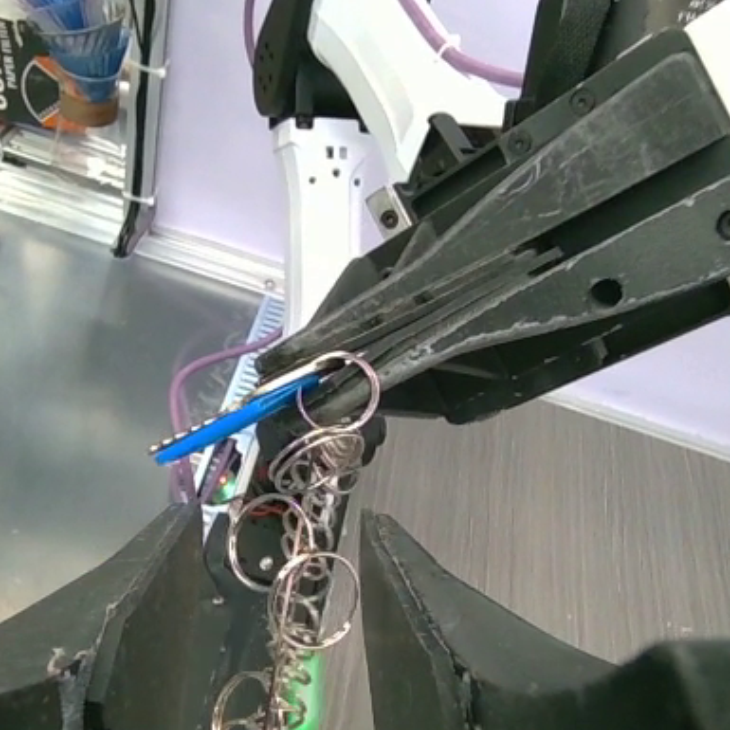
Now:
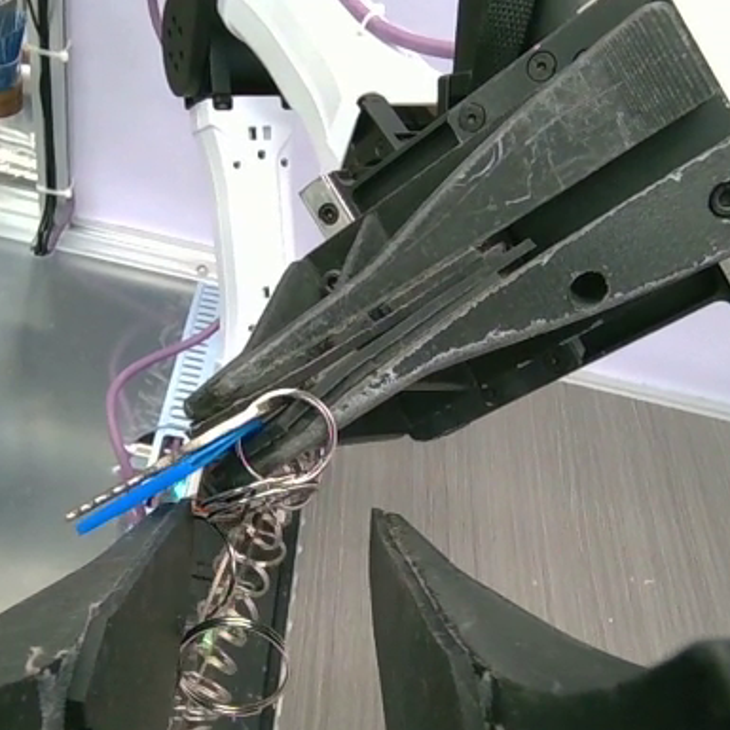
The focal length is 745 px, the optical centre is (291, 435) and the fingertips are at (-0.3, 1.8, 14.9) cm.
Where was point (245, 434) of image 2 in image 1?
[304, 386]
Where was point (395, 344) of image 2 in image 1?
[433, 325]
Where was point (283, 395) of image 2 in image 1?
[337, 357]
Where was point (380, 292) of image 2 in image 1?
[425, 282]
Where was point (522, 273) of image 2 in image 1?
[548, 276]
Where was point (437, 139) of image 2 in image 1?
[490, 158]
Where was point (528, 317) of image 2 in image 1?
[550, 313]
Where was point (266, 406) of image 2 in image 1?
[323, 364]
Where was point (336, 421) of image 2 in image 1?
[379, 384]
